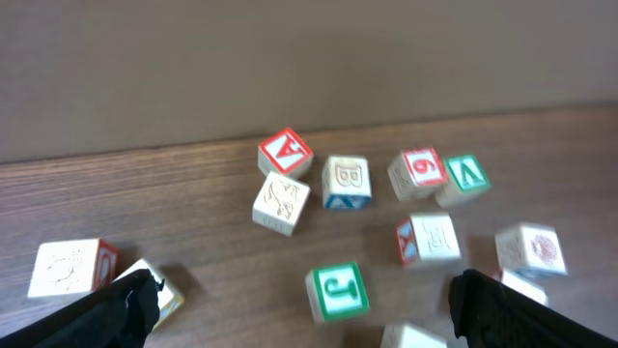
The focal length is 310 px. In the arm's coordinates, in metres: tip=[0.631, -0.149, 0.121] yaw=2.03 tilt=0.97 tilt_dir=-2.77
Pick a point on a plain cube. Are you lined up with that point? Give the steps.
Plain cube: pixel (284, 192)
Spot straight below the gripper: (281, 318)
Error right in the picture ≈ -0.005 m
Error up in the picture ≈ 0.075 m
Picture right, in the arm's axes = (cos(yaw), sin(yaw)) = (cos(2.03), sin(2.03)) = (-0.443, 0.896)
Picture up, in the arm's axes = (-sin(yaw), cos(yaw)) = (-0.896, -0.443)
Move = error right * picture right + error up * picture up = -0.005 * (-0.443, 0.896) + 0.075 * (-0.896, -0.443) = (-0.065, -0.038) m
New position = tip + move = (0.631, -0.149) + (-0.065, -0.038) = (0.566, -0.187) m
Distance to move = sqrt((-0.065)^2 + (-0.038)^2) = 0.075 m
Lined up (within 0.02 m)? 0.075 >= 0.02, so no
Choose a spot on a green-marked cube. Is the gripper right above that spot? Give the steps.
Green-marked cube: pixel (335, 288)
Spot straight below the gripper: (281, 318)
Error right in the picture ≈ 0.029 m
Error up in the picture ≈ 0.016 m
Picture right, in the arm's axes = (cos(yaw), sin(yaw)) = (cos(2.03), sin(2.03)) = (-0.443, 0.896)
Picture up, in the arm's axes = (-sin(yaw), cos(yaw)) = (-0.896, -0.443)
Move = error right * picture right + error up * picture up = 0.029 * (-0.443, 0.896) + 0.016 * (-0.896, -0.443) = (-0.027, 0.019) m
New position = tip + move = (0.631, -0.149) + (-0.027, 0.019) = (0.604, -0.130) m
Distance to move = sqrt((-0.027)^2 + 0.019^2) = 0.033 m
Lined up (within 0.02 m)? 0.033 >= 0.02, so no
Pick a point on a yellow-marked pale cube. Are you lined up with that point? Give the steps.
Yellow-marked pale cube: pixel (528, 249)
Spot straight below the gripper: (281, 318)
Error right in the picture ≈ 0.171 m
Error up in the picture ≈ 0.046 m
Picture right, in the arm's axes = (cos(yaw), sin(yaw)) = (cos(2.03), sin(2.03)) = (-0.443, 0.896)
Picture up, in the arm's axes = (-sin(yaw), cos(yaw)) = (-0.896, -0.443)
Move = error right * picture right + error up * picture up = 0.171 * (-0.443, 0.896) + 0.046 * (-0.896, -0.443) = (-0.117, 0.133) m
New position = tip + move = (0.631, -0.149) + (-0.117, 0.133) = (0.514, -0.016) m
Distance to move = sqrt((-0.117)^2 + 0.133^2) = 0.177 m
Lined up (within 0.02 m)? 0.177 >= 0.02, so no
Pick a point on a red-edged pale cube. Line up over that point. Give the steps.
Red-edged pale cube: pixel (75, 262)
Spot straight below the gripper: (281, 318)
Error right in the picture ≈ -0.119 m
Error up in the picture ≈ 0.023 m
Picture right, in the arm's axes = (cos(yaw), sin(yaw)) = (cos(2.03), sin(2.03)) = (-0.443, 0.896)
Picture up, in the arm's axes = (-sin(yaw), cos(yaw)) = (-0.896, -0.443)
Move = error right * picture right + error up * picture up = -0.119 * (-0.443, 0.896) + 0.023 * (-0.896, -0.443) = (0.032, -0.117) m
New position = tip + move = (0.631, -0.149) + (0.032, -0.117) = (0.663, -0.266) m
Distance to move = sqrt(0.032^2 + (-0.117)^2) = 0.121 m
Lined up before moving (within 0.02 m)? 0.121 >= 0.02, so no
